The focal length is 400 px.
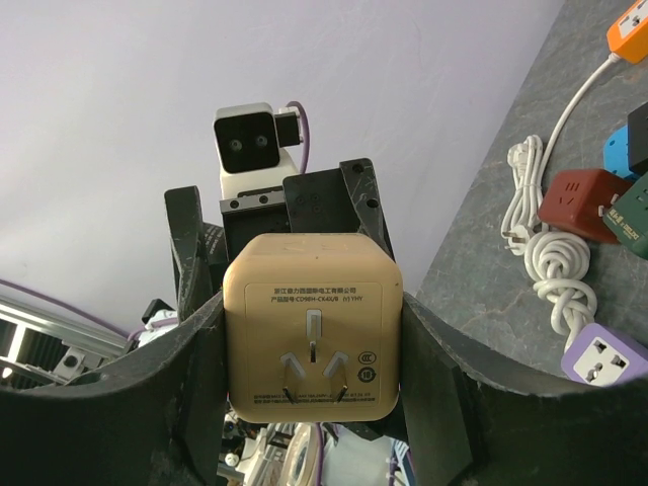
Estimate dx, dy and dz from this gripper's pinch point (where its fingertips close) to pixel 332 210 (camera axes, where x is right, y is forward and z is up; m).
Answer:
(0.009, 0.112, 0.043)

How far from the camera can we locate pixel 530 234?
43.4 cm

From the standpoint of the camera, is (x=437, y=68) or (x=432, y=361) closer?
(x=432, y=361)

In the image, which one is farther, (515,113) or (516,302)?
(515,113)

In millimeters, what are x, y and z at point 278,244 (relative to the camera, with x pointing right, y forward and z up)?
(-16, 142, 0)

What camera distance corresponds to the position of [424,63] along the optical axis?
73.2cm

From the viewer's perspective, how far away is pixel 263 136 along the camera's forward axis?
0.895ft

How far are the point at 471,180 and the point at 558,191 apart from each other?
1.353 feet

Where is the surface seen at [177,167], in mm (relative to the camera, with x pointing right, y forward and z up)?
(-275, 751, 145)

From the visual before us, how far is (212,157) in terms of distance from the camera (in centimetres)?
75.0

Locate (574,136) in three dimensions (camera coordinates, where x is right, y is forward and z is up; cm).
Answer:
(31.6, 49.0, 13.5)

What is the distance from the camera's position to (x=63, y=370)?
2.560 feet

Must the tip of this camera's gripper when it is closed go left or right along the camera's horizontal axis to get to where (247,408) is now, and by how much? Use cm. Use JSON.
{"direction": "left", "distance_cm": 2.1}

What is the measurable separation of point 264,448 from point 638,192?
4.324 ft

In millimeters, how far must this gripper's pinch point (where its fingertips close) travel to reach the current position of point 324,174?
136

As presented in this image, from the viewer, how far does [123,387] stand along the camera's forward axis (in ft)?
0.21

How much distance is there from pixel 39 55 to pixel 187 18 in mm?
268

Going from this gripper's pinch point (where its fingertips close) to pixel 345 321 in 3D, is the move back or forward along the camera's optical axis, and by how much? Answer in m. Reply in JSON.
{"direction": "back", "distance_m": 0.028}

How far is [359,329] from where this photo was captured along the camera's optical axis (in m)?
0.12

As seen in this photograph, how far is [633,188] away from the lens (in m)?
0.31

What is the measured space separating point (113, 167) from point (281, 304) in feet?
2.46

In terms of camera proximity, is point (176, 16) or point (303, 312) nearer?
point (303, 312)

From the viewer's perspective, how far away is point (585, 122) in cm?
47.9

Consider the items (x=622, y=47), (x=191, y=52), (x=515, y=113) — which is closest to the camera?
(x=622, y=47)

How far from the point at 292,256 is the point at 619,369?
287mm

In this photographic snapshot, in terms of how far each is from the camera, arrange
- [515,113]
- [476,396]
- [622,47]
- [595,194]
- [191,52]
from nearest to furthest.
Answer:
[476,396]
[595,194]
[622,47]
[515,113]
[191,52]

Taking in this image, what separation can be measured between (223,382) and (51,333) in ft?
2.81
